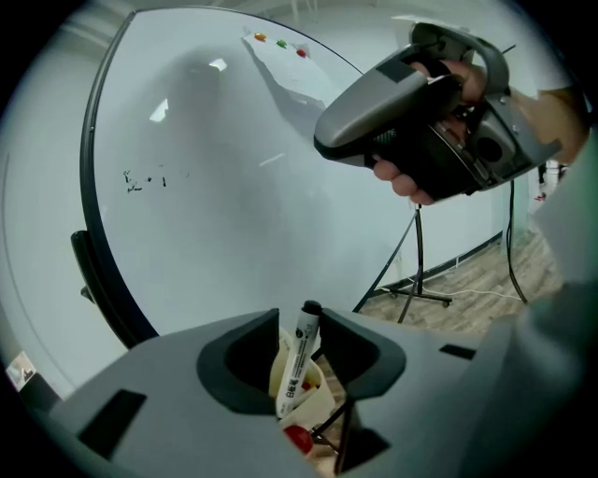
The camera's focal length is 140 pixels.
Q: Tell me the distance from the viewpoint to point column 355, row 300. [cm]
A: 28.2 cm
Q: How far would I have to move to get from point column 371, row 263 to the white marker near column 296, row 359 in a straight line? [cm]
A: 29.3 cm
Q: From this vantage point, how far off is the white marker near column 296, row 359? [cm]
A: 9.3 cm
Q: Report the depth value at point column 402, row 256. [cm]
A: 123.0 cm
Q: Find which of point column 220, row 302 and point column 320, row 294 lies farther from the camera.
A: Point column 320, row 294
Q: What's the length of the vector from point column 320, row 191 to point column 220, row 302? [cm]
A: 20.7 cm
